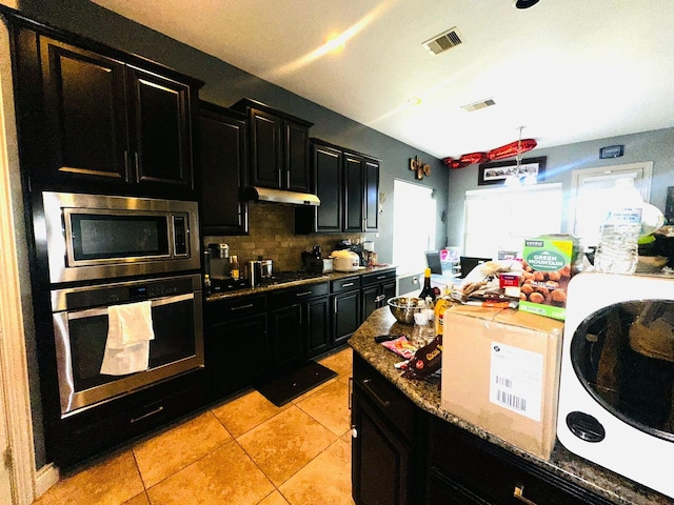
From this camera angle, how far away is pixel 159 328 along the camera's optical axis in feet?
5.78

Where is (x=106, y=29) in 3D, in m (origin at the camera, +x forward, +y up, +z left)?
(1.88, 1.59, 1.64)

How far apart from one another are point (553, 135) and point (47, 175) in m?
5.91

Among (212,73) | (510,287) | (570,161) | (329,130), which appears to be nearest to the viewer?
(510,287)

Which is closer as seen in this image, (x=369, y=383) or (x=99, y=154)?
(x=369, y=383)

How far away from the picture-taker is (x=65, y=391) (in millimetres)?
1479

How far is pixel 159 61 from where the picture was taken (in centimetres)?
212

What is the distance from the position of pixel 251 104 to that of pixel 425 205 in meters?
4.16

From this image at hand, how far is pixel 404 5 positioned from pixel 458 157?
14.1 feet

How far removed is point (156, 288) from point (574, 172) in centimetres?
617

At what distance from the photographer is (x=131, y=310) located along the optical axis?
5.31 ft

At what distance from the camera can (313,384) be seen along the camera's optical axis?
96.7 inches

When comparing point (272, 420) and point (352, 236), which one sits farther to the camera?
point (352, 236)

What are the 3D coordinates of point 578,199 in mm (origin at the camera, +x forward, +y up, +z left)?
(4496, 909, -4133)

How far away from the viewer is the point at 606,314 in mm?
601

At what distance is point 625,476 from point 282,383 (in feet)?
7.69

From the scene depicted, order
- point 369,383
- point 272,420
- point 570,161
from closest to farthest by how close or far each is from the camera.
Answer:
1. point 369,383
2. point 272,420
3. point 570,161

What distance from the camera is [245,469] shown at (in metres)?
1.61

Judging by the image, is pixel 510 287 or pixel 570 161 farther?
pixel 570 161

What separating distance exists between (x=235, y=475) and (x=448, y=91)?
386cm

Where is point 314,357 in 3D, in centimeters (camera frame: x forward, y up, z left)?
(286, -114, 25)

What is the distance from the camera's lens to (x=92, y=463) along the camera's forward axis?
163 centimetres

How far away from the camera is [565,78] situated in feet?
8.63
